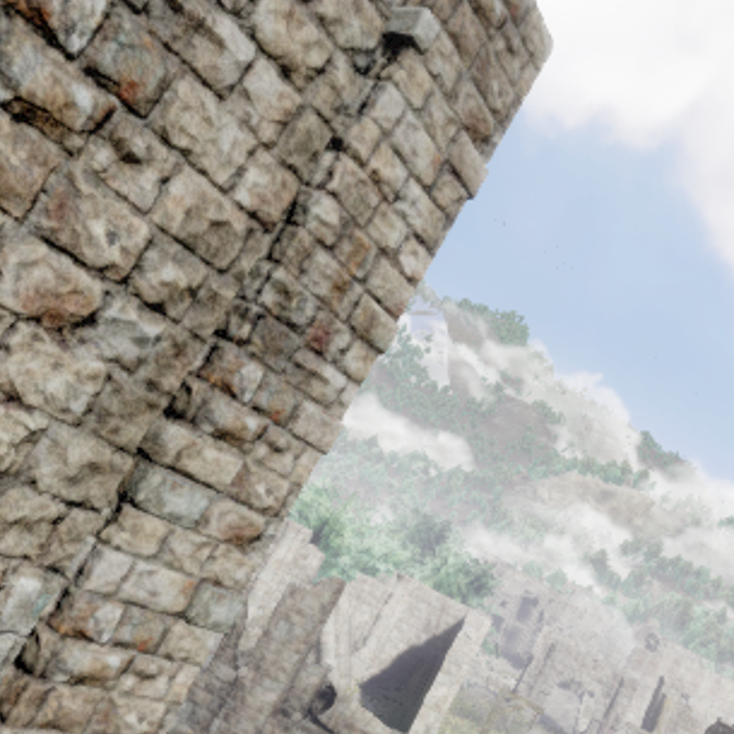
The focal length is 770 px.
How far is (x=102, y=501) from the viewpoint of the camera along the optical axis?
5880 millimetres

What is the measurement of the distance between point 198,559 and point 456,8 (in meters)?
4.76

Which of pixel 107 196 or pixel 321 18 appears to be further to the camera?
pixel 321 18

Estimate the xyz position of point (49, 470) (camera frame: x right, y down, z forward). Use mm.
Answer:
(-2025, 743, 5598)

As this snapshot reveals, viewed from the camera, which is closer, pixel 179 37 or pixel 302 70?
pixel 179 37

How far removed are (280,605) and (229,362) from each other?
61.9 ft

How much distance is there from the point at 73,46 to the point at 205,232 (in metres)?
1.27

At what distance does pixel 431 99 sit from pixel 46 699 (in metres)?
5.30

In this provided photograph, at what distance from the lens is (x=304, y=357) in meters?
6.39

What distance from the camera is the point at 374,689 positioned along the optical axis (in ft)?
125

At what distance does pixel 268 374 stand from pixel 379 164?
1847 mm

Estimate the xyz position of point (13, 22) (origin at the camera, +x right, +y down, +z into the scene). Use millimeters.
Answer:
(-1802, -1777, 4981)

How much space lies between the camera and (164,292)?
5846 mm

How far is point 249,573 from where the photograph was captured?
6.52 metres

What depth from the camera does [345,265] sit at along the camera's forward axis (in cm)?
644

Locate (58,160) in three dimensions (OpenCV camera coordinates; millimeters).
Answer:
(-1718, -1147, 5258)

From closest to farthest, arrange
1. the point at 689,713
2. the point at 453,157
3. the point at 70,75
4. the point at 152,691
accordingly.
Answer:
the point at 70,75, the point at 152,691, the point at 453,157, the point at 689,713

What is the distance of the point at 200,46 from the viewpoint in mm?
5651

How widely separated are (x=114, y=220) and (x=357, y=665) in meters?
38.6

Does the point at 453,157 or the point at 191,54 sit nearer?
the point at 191,54

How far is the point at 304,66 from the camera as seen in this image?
615 centimetres

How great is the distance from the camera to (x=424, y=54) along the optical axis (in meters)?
6.42

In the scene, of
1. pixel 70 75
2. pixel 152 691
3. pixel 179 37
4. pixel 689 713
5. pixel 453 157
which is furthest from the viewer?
pixel 689 713
